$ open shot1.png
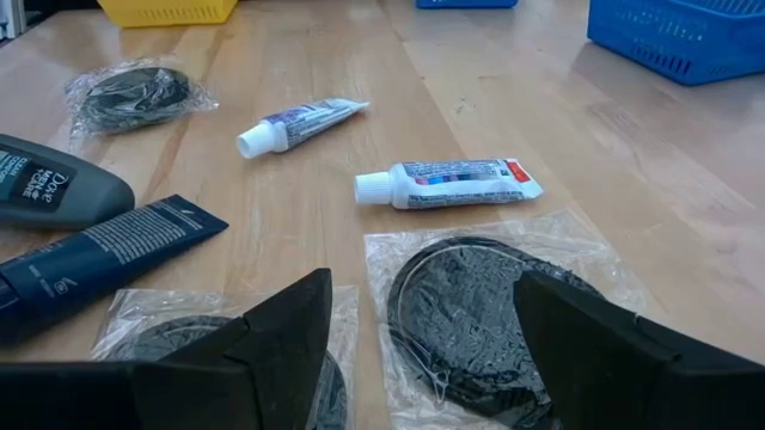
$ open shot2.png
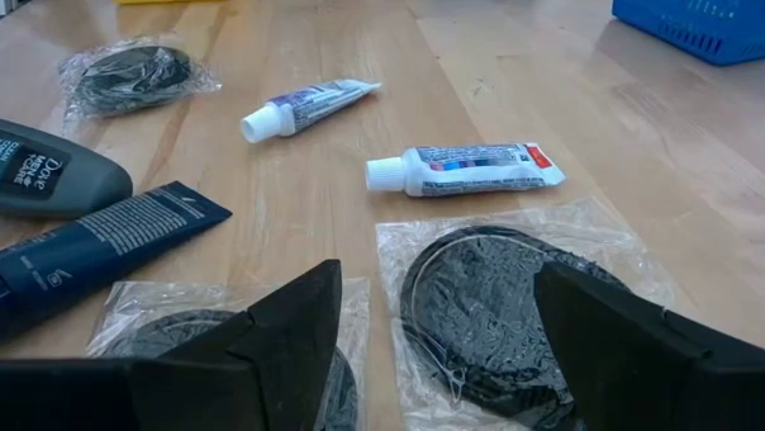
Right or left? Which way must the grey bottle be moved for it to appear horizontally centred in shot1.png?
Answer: Right
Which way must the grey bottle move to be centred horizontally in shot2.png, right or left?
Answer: Right
